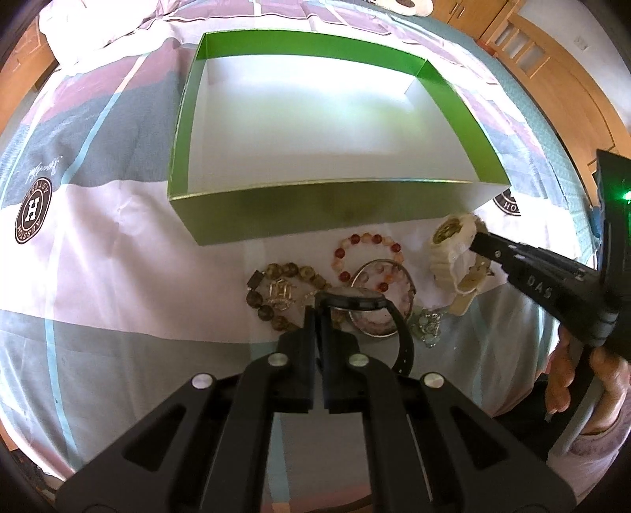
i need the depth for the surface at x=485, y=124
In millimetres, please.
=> 339 millimetres
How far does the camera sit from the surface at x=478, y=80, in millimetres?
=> 438 millimetres
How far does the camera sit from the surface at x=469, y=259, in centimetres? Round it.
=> 21 centimetres
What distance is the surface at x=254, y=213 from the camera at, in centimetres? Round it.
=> 14 centimetres
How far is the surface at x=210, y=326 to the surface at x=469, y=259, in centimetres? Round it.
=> 24 centimetres
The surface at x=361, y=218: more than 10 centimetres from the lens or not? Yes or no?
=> yes
